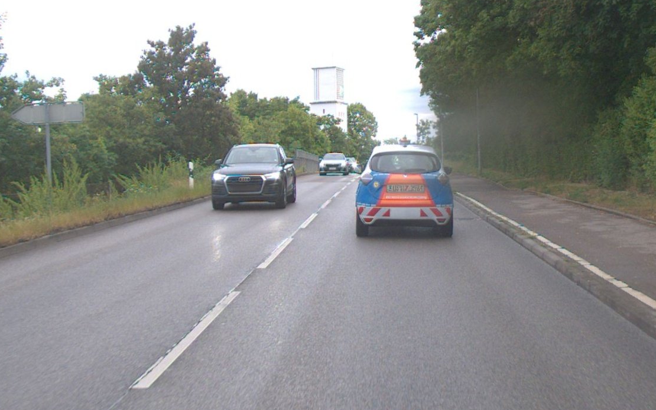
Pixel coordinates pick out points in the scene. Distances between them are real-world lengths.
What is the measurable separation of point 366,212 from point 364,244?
758 millimetres

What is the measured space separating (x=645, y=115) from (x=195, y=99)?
24.4 m

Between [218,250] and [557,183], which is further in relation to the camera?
[557,183]

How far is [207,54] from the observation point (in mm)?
40784

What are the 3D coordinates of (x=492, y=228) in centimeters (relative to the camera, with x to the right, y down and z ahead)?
(314, 44, 1807)

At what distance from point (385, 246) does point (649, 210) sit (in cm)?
561

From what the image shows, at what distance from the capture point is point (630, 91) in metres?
27.8

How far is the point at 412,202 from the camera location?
15586 mm

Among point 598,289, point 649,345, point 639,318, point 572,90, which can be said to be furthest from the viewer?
point 572,90

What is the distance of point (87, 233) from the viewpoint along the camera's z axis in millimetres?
17715

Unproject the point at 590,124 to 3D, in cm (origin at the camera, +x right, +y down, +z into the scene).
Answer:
(914, -263, 3252)

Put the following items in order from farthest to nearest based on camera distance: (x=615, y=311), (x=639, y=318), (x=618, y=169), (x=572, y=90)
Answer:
(x=572, y=90), (x=618, y=169), (x=615, y=311), (x=639, y=318)

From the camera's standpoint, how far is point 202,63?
3975cm

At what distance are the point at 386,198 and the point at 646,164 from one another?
7.20 m

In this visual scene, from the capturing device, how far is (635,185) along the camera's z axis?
78.4 feet

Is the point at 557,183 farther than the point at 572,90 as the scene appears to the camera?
No

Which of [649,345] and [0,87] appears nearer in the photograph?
[649,345]

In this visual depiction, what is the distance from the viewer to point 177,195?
2591 centimetres

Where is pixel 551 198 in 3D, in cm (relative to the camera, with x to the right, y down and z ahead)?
(602, -17, 2543)

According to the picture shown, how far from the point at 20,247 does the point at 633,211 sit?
36.1 feet

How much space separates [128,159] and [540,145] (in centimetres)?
1626

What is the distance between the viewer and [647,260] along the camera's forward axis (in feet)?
37.7

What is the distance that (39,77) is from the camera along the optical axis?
32.0 meters
